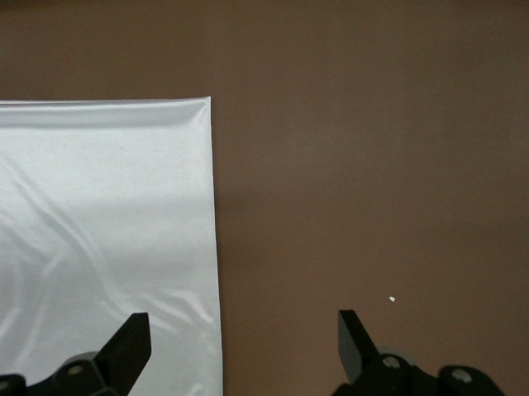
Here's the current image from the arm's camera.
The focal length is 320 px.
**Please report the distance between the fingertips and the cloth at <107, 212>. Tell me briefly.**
It measures 18 inches.

